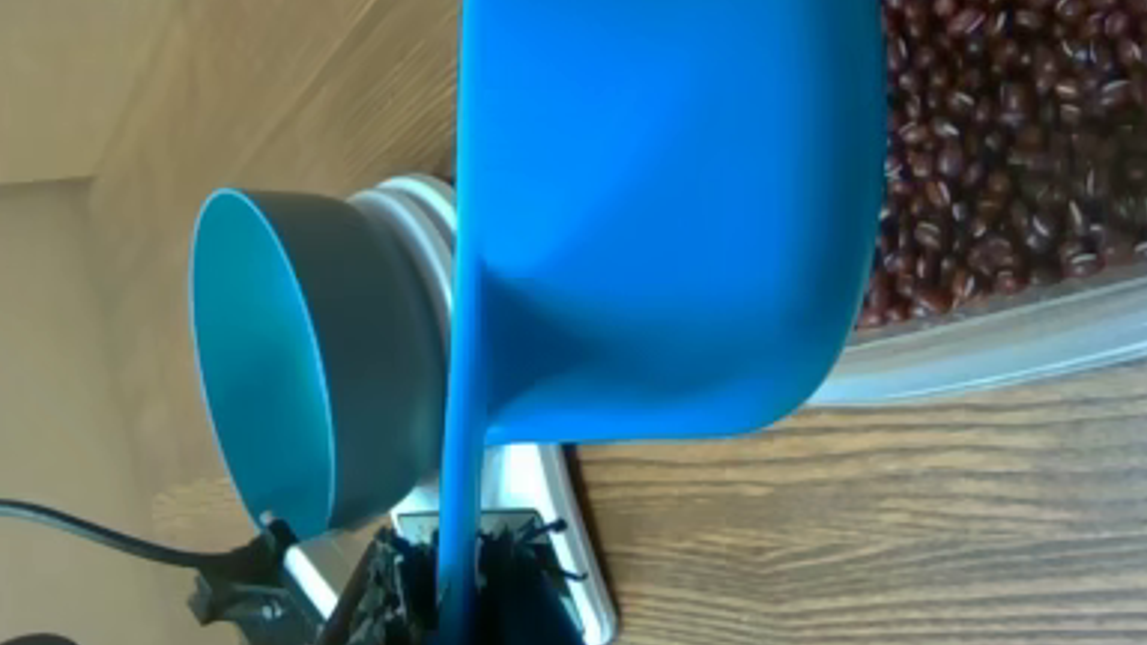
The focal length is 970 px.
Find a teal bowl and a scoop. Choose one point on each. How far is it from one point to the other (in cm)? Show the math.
Teal bowl: pixel (318, 332), depth ≈ 35.6 cm
Scoop: pixel (670, 4), depth ≈ 9.8 cm
Gap across the image ≈ 9.8 cm
Depth gap = 35.6 - 9.8 = 25.8 cm
Distance = √(gap across the image² + depth gap²) = √(9.8² + 25.8²) = 27.6 cm
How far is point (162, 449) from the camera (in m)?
1.012
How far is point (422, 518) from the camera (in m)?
0.487
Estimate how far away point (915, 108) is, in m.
0.222
